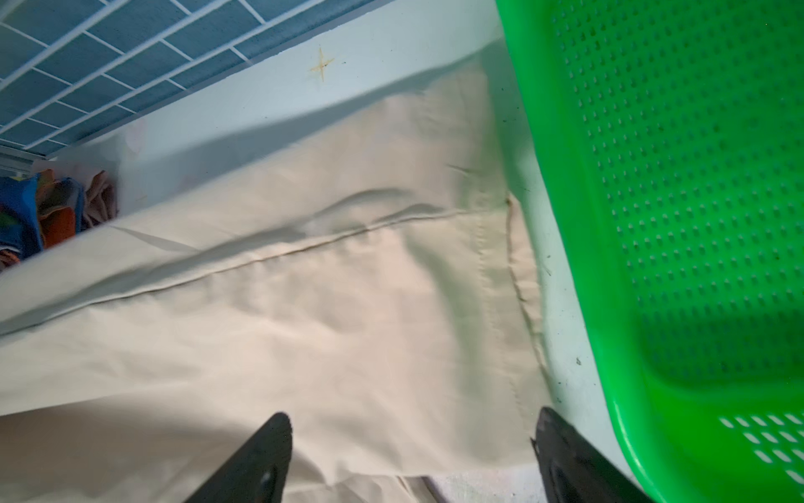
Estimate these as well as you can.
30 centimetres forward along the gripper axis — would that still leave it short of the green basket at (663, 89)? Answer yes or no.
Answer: No.
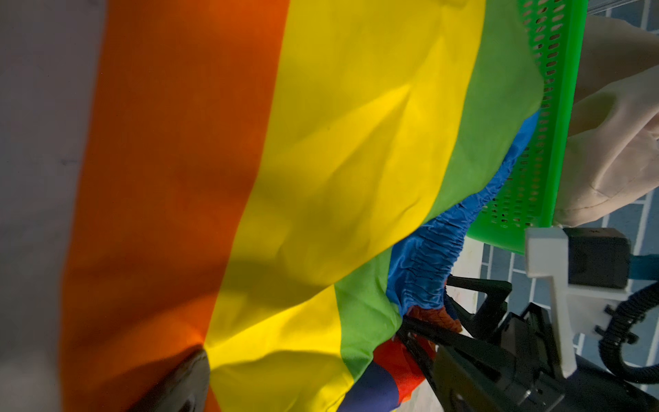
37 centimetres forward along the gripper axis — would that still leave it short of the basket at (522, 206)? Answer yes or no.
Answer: No.
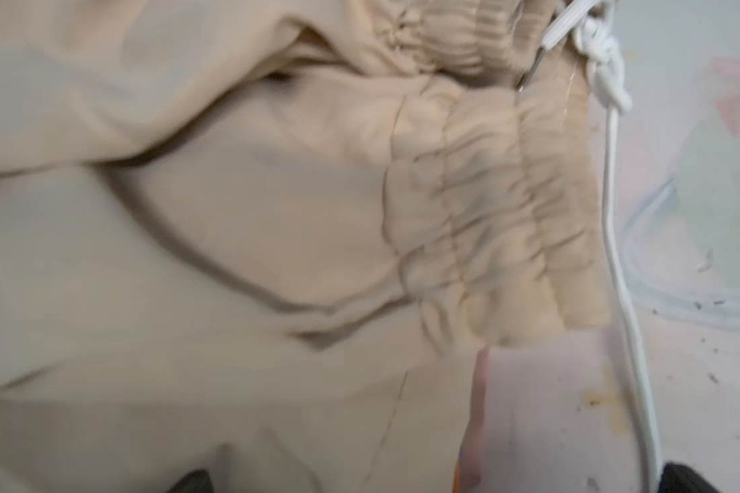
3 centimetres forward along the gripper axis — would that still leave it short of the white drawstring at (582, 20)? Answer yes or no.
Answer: Yes.
